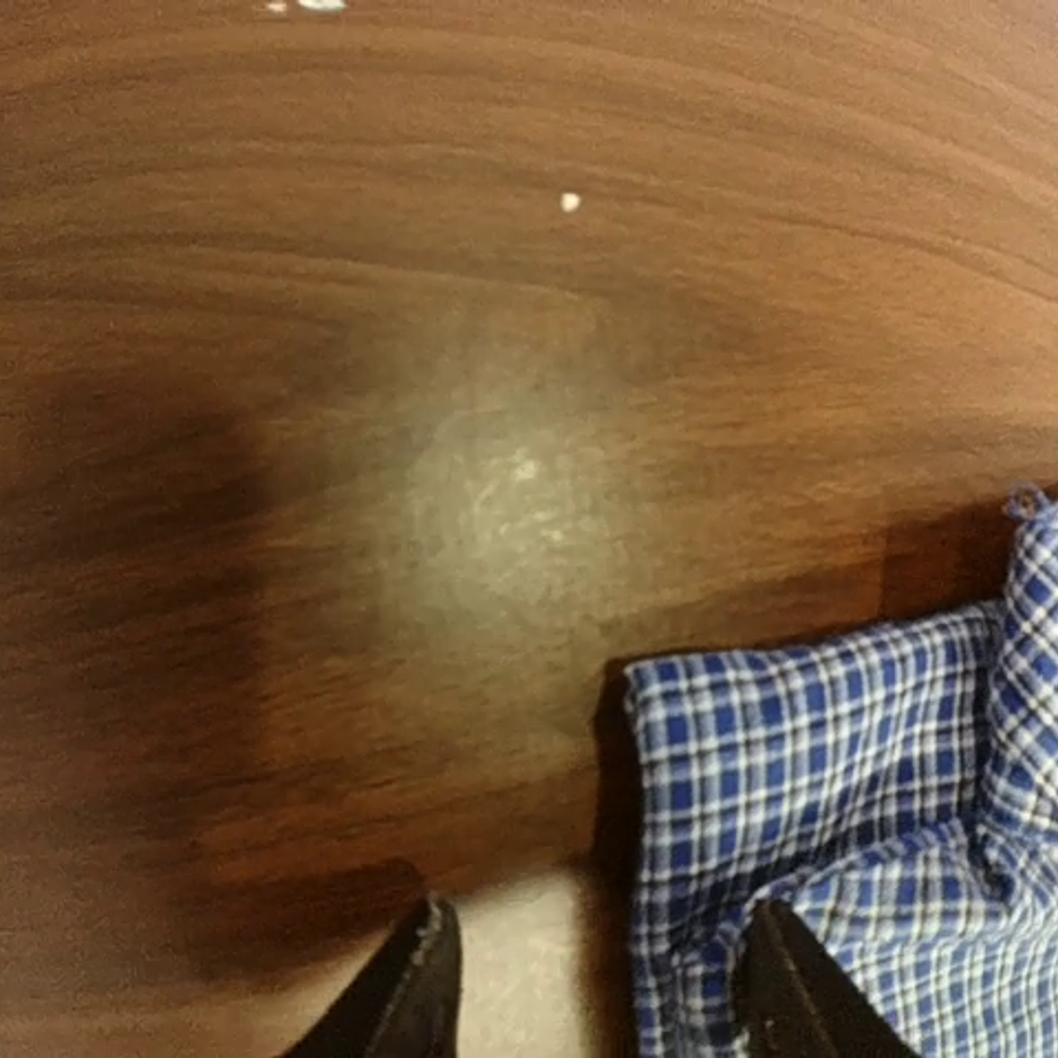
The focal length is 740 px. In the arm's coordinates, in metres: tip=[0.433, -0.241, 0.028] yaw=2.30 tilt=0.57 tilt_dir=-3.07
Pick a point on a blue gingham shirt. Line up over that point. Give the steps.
Blue gingham shirt: pixel (990, 799)
Spot straight below the gripper: (565, 889)
Error right in the image: about 0.064 m
Error up in the image: about 0.013 m
Image right, in the arm's axes = (cos(yaw), sin(yaw)) = (cos(2.30), sin(2.30)) = (-0.666, 0.746)
Image up, in the arm's axes = (-sin(yaw), cos(yaw)) = (-0.746, -0.666)
Move = error right * image right + error up * image up = 0.064 * (-0.666, 0.746) + 0.013 * (-0.746, -0.666) = (-0.052, 0.039) m
Goal = tip + move = (0.433, -0.241) + (-0.052, 0.039) = (0.381, -0.202) m
Length of the move = sqrt((-0.052)^2 + 0.039^2) = 0.065 m
Already lined up (within 0.02 m)? 0.065 >= 0.02, so no
